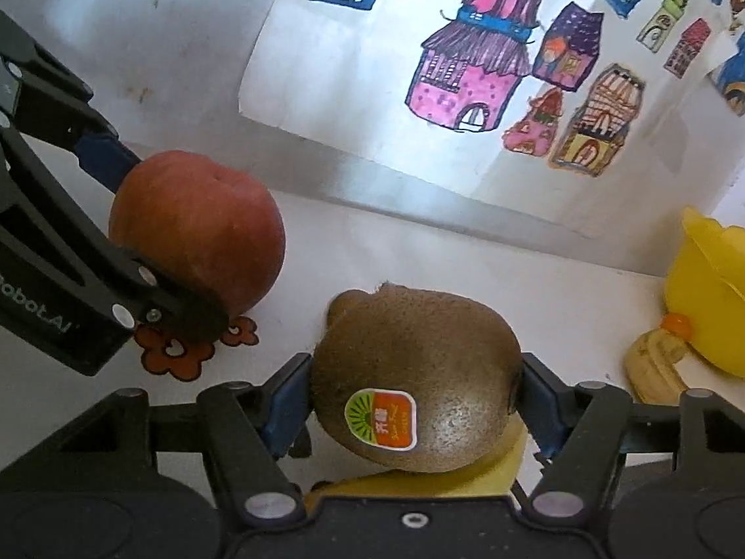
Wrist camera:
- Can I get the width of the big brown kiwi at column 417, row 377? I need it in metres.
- 0.05 metres.
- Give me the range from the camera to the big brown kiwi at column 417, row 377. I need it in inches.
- 5 inches.
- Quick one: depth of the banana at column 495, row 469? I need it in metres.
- 0.13 metres.
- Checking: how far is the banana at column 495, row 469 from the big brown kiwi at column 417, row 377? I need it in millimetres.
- 42 millimetres.
